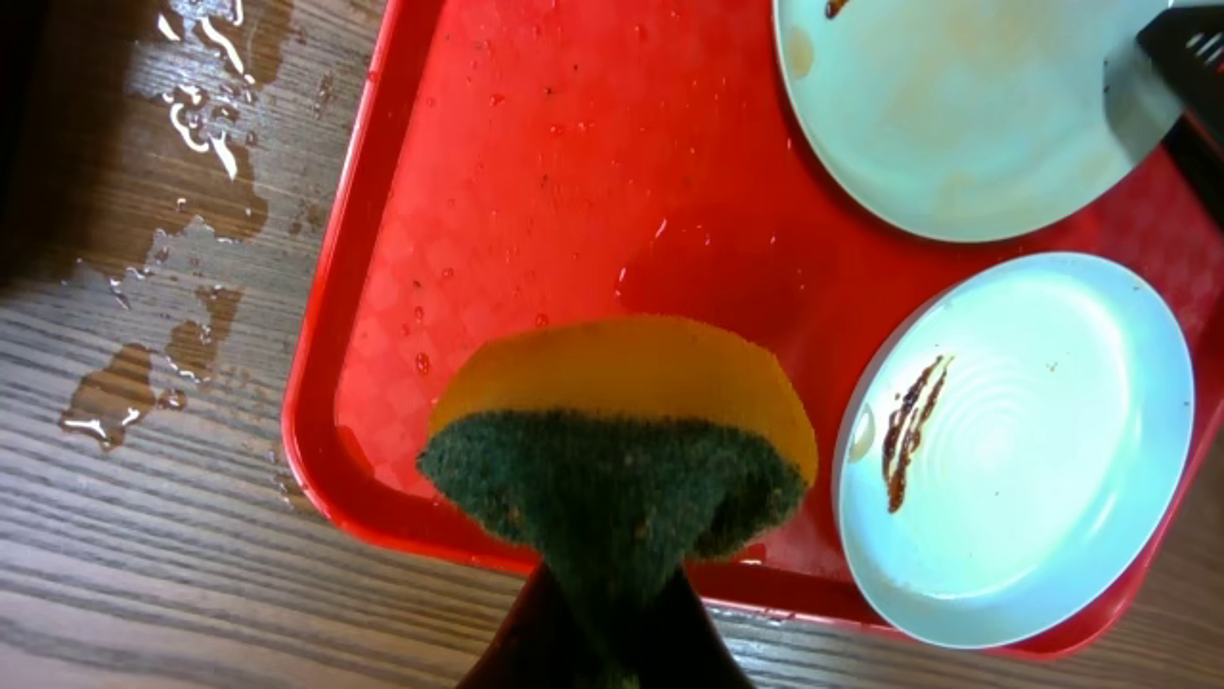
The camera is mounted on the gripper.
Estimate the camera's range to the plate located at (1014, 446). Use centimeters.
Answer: 29.2
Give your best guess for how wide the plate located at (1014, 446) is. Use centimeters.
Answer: 18.8
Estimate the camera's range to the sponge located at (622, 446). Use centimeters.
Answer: 7.3
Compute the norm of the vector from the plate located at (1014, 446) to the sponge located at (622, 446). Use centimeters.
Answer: 29.2
